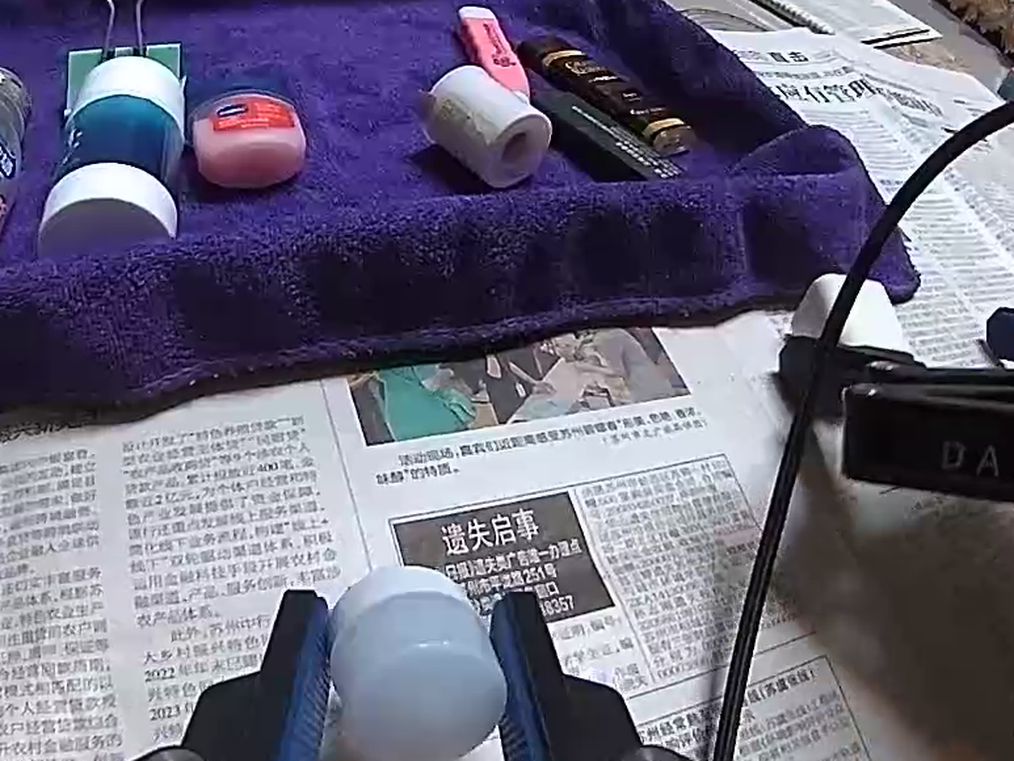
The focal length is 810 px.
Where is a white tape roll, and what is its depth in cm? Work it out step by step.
Location: (474, 118)
Opposite edges: (434, 85), (537, 167)
Size in the image = √((537 - 434)² + (167 - 85)²) = 132 px
Physical size ≈ 4.1 cm
Distance from the camera = focal length × physical size / size in the image = 810 × 4.1 / 132 = 25.2 cm
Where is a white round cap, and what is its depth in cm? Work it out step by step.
Location: (416, 676)
Opposite edges: (332, 679), (492, 651)
Size in the image = √((492 - 332)² + (679 - 651)²) = 162 px
Physical size ≈ 2.2 cm
Distance from the camera = focal length × physical size / size in the image = 810 × 2.2 / 162 = 11.0 cm
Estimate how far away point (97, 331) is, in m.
0.166
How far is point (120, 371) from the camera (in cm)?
17.3
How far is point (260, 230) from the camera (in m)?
0.172
